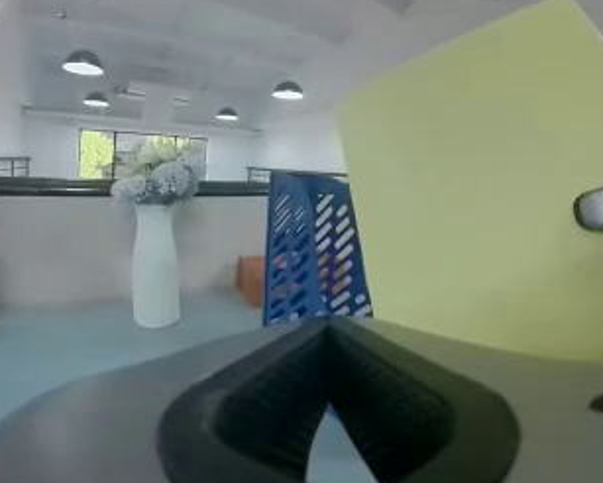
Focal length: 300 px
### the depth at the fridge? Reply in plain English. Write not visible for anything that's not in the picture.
not visible

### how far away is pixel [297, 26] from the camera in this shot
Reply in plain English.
From the viewpoint of this photo, pixel [297, 26] is 366.7 centimeters away.

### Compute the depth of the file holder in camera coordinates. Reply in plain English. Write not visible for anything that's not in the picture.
The camera sees the file holder at a depth of 37.0 centimeters.

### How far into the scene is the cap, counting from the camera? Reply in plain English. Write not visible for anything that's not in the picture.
not visible

